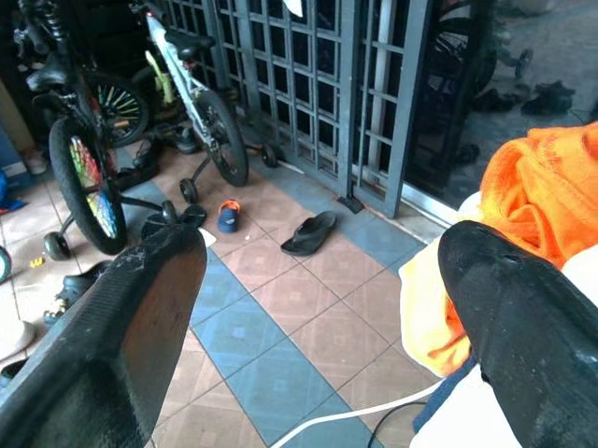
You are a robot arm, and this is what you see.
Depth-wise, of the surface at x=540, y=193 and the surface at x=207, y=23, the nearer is the surface at x=540, y=193.
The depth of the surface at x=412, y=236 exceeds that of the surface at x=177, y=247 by 1229mm.
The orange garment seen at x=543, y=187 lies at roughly 210mm from the camera.
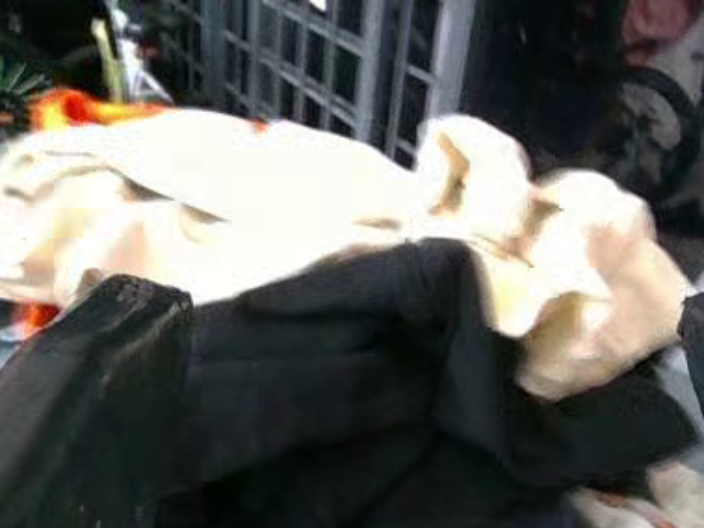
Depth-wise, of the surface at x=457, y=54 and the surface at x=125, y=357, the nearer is the surface at x=125, y=357.
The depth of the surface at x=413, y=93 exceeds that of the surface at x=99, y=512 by 1088mm.
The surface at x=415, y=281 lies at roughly 254mm from the camera.
